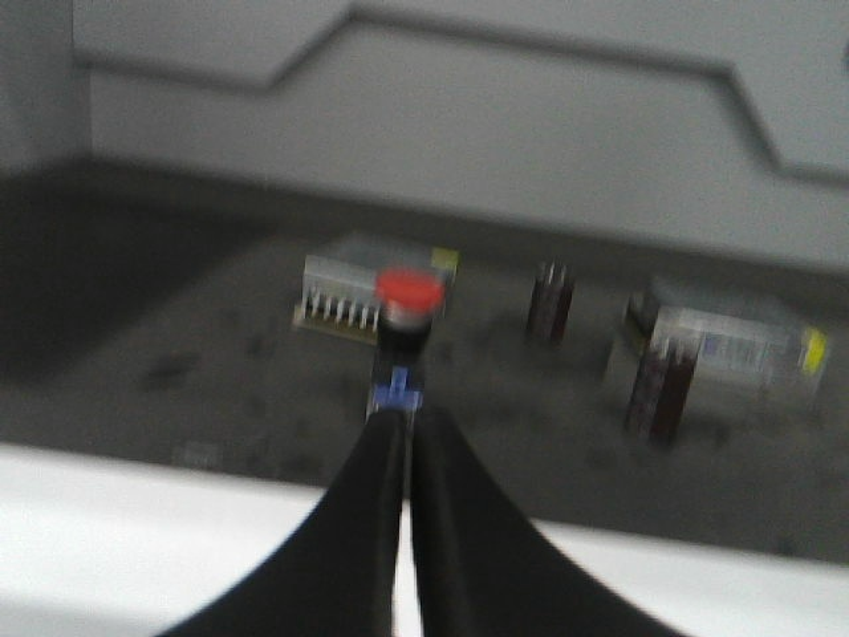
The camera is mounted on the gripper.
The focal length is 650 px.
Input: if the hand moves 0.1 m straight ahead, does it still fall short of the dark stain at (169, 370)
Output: yes
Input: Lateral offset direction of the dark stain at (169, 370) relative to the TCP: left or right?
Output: left
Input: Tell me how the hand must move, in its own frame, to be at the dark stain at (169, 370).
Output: left: 0.136 m, down: 0.113 m and forward: 0.242 m
